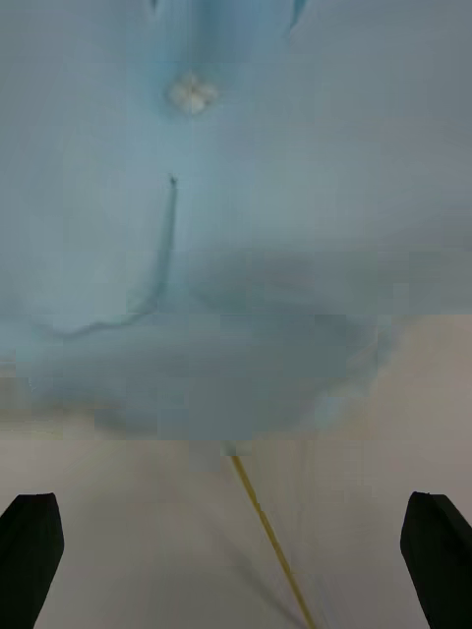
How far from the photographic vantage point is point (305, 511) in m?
0.187

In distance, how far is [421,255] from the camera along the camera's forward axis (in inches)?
7.75

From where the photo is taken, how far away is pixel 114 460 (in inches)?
6.58

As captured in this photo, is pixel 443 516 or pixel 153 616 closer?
pixel 443 516

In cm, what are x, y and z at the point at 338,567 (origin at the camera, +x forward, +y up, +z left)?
(19.1, -12.7, -5.2)

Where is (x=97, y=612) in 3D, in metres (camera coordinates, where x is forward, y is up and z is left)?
(0.167, -0.131, 0.060)

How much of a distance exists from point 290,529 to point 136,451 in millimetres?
84

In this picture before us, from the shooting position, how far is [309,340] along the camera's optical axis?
0.185 metres

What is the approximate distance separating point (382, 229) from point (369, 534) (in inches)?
6.09

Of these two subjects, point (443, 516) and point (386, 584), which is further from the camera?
point (386, 584)

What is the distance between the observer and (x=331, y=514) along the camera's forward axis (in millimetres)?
189

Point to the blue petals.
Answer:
[226,198]

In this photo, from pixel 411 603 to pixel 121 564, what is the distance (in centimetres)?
15.2

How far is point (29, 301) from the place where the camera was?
6.25 inches

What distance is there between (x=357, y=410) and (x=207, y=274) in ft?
0.327

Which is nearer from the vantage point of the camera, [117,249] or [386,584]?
[117,249]

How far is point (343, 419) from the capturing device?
0.622 ft

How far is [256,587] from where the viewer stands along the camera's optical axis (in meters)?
0.182
